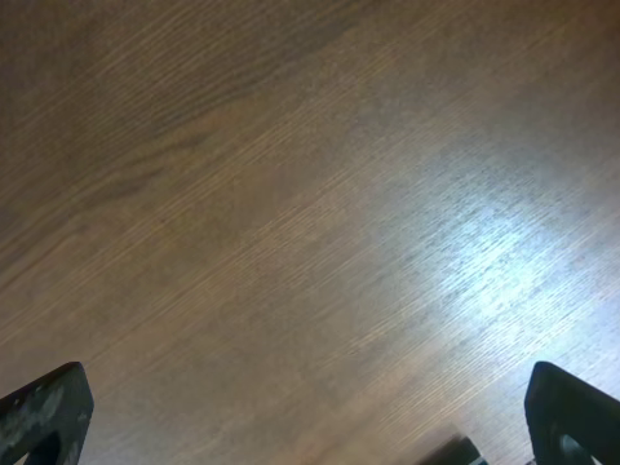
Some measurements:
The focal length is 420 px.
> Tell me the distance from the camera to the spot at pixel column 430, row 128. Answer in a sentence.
The depth of the spot at pixel column 430, row 128 is 28.8 centimeters.
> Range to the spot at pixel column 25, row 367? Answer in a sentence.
The camera's distance to the spot at pixel column 25, row 367 comes out to 29.0 centimeters.
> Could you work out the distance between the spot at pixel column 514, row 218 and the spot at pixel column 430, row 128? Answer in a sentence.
The estimated distance from the spot at pixel column 430, row 128 to the spot at pixel column 514, row 218 is 9.5 centimeters.
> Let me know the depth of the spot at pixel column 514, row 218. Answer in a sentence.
In camera coordinates, the spot at pixel column 514, row 218 has a depth of 31.0 centimeters.
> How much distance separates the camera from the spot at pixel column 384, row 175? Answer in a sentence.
Along the camera's viewing axis, the spot at pixel column 384, row 175 is 29.1 centimeters out.
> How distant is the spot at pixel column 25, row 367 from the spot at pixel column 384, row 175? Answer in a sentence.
The distance of the spot at pixel column 384, row 175 from the spot at pixel column 25, row 367 is about 28.3 centimeters.
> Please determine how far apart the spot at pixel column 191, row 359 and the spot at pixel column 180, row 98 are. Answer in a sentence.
The estimated distance from the spot at pixel column 180, row 98 to the spot at pixel column 191, row 359 is 18.1 centimeters.
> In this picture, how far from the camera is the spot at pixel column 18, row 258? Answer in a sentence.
The distance from the camera to the spot at pixel column 18, row 258 is 27.4 centimeters.
